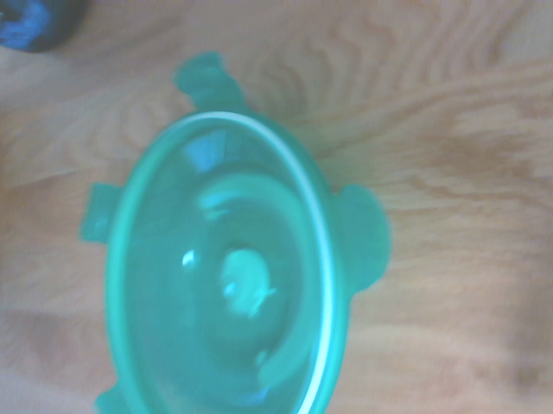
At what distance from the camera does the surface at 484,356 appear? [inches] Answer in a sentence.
The z-distance from the camera to the surface at 484,356 is 7.3 inches.
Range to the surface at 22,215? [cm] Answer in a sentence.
Relative to the camera, the surface at 22,215 sits at a depth of 42.6 centimetres.
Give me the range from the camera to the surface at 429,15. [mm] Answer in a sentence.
The camera sees the surface at 429,15 at a depth of 204 millimetres.
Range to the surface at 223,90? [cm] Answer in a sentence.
The z-distance from the camera to the surface at 223,90 is 27.8 centimetres.
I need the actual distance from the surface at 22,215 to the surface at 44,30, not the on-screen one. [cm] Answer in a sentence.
Measured in 3D, the distance from the surface at 22,215 to the surface at 44,30 is 14.8 centimetres.
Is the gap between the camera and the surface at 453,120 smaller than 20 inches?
Yes
